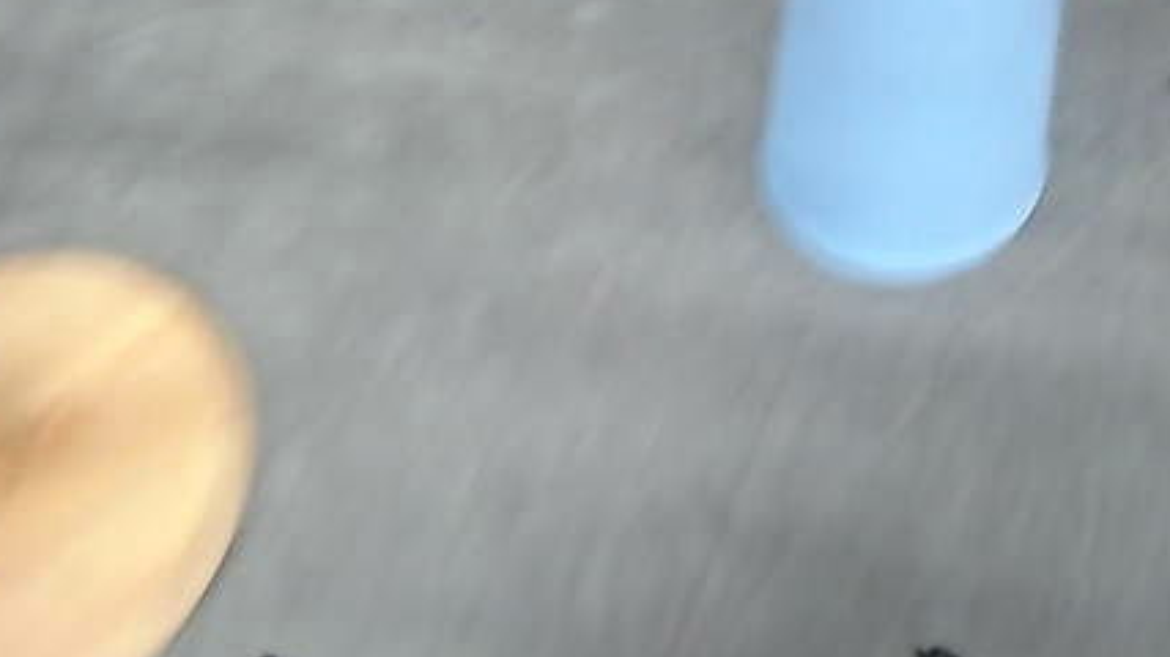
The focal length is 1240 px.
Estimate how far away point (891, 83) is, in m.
0.30
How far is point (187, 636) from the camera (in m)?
0.34
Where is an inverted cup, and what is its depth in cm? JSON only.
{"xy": [919, 23], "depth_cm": 28.5}
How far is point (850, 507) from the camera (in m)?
0.33
